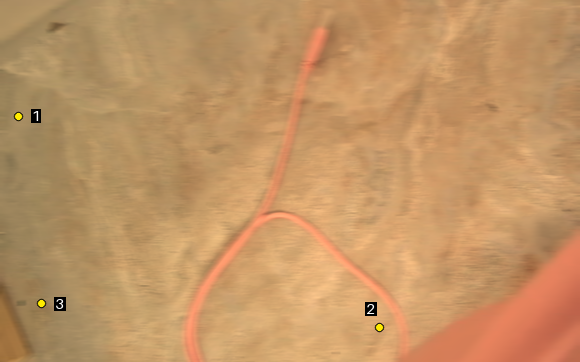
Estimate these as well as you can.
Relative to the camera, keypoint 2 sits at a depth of 264 mm.
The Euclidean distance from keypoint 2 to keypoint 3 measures 310 mm.
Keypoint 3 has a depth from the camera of 377 mm.
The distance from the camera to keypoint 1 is 421 mm.
